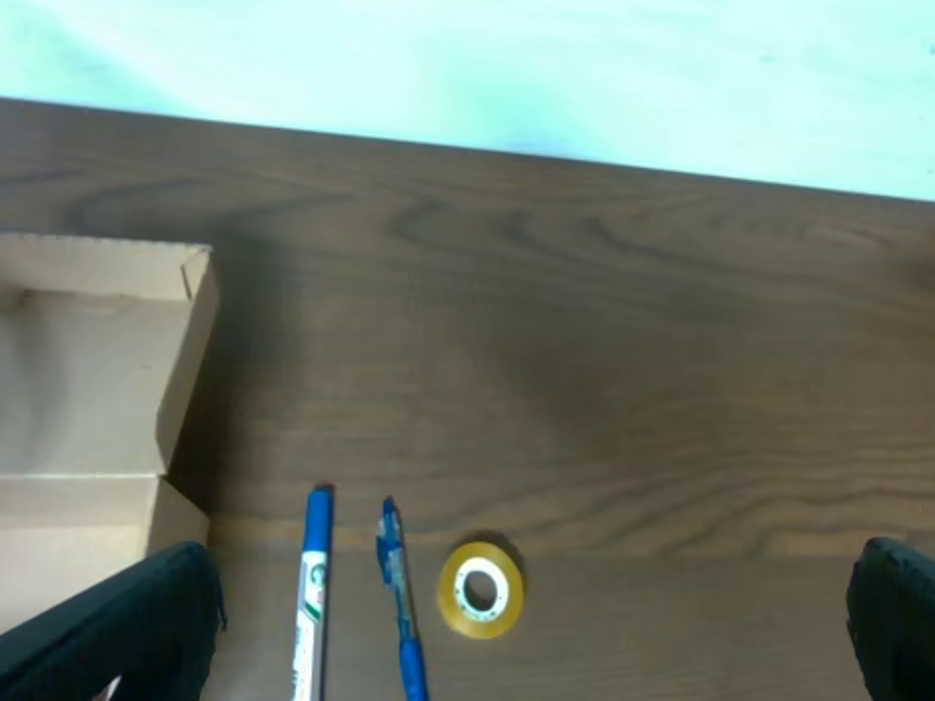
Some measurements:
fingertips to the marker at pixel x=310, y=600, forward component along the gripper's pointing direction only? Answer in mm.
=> 220 mm
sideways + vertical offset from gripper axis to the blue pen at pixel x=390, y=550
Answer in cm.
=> Left 9.2 cm and down 21.7 cm
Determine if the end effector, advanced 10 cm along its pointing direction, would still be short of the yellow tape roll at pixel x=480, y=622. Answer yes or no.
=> Yes
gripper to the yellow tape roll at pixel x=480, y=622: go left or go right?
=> Left
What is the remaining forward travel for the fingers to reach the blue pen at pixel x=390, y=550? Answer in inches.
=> 10.1 in
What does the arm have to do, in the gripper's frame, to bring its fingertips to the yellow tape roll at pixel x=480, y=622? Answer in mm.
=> Left 32 mm, down 243 mm and forward 223 mm
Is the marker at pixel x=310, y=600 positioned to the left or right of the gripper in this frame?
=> Left
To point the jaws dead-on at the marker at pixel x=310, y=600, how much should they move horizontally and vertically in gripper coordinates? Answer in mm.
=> Left 134 mm and down 224 mm
